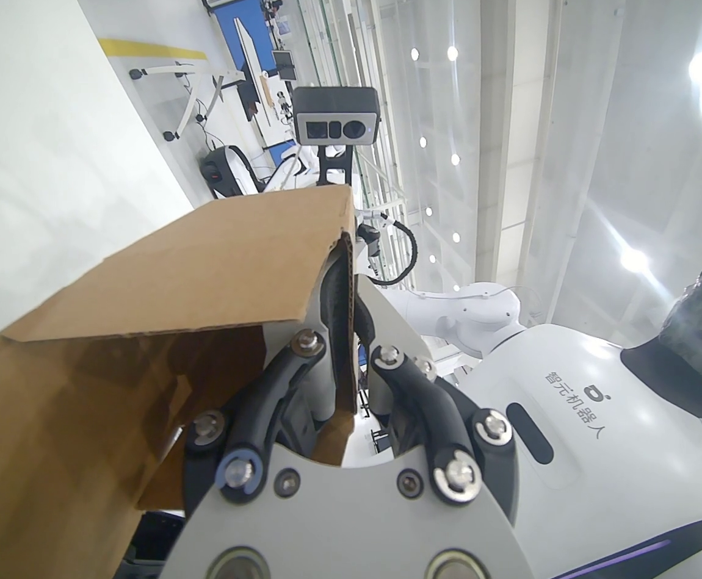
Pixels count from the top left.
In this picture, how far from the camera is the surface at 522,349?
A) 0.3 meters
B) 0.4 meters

B

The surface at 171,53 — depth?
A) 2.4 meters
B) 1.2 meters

A

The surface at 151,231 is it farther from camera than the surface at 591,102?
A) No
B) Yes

A

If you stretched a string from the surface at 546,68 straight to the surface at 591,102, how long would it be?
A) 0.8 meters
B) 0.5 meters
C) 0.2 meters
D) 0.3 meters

A

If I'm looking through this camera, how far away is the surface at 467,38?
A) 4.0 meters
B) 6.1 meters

A

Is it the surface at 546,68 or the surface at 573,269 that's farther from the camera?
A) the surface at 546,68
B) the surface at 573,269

B

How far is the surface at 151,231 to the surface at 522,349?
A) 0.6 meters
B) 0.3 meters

A

